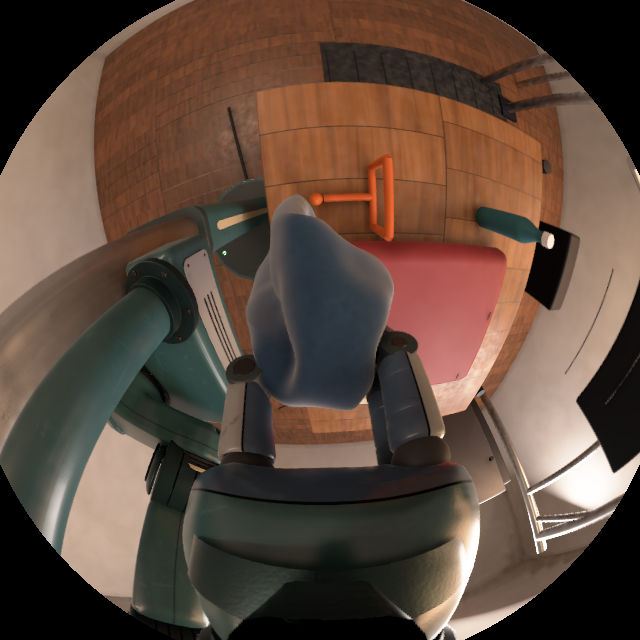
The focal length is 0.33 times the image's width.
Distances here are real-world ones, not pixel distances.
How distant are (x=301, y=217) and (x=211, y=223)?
34.6cm

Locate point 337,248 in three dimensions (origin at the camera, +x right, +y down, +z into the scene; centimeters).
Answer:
(0.6, -2.4, 6.8)

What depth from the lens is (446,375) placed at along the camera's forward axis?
22.40 inches

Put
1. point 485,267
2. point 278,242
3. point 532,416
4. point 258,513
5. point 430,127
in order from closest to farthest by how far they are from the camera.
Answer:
point 258,513, point 278,242, point 430,127, point 485,267, point 532,416

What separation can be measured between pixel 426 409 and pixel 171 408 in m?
0.282

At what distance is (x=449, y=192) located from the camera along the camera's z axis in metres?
0.356

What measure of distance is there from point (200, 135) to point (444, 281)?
144.9cm

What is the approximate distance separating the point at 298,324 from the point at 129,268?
0.644 ft

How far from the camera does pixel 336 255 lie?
0.220ft

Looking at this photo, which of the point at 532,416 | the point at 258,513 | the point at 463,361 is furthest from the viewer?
the point at 532,416

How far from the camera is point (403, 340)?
0.242 feet

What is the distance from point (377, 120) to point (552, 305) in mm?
1379

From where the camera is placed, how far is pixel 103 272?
0.403 feet

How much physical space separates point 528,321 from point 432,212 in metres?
2.289

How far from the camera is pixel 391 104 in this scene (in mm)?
254

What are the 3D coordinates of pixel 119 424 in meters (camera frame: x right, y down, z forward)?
(-0.279, 0.146, 0.173)

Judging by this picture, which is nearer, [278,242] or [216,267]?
[278,242]

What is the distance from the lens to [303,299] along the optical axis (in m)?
0.066

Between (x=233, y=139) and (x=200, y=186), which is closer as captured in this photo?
(x=233, y=139)

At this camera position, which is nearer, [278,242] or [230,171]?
[278,242]

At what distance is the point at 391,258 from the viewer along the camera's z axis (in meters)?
0.380

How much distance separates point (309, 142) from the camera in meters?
0.315

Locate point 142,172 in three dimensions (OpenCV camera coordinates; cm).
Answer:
(-121.1, -100.6, 81.9)
